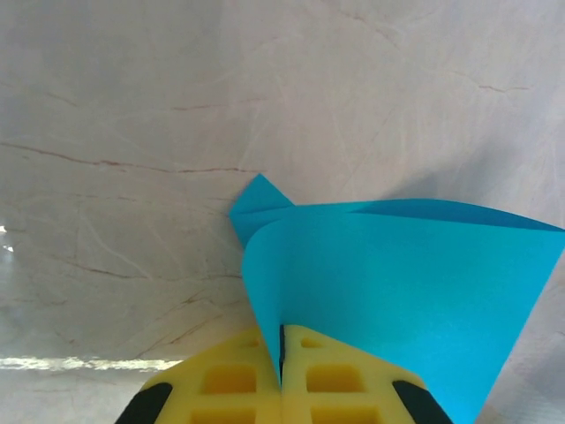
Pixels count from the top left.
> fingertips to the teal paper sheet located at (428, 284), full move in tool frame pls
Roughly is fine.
right: 4 cm / up: 2 cm / forward: 0 cm
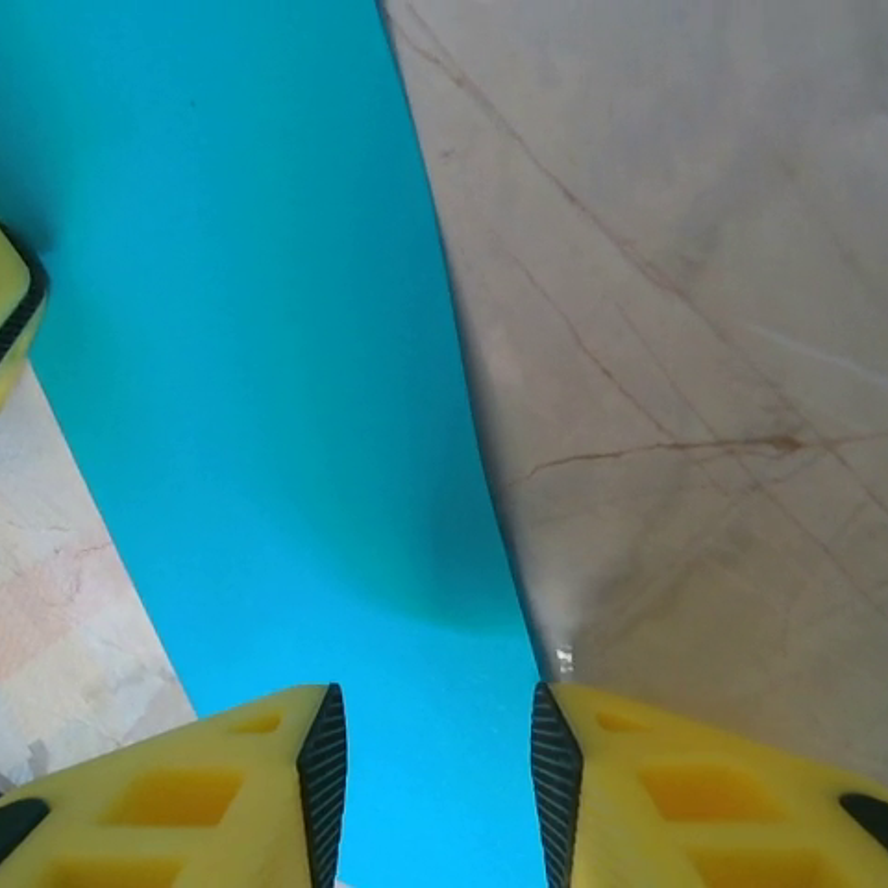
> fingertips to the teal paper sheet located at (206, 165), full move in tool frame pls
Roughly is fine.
left: 3 cm / up: 6 cm / forward: 2 cm
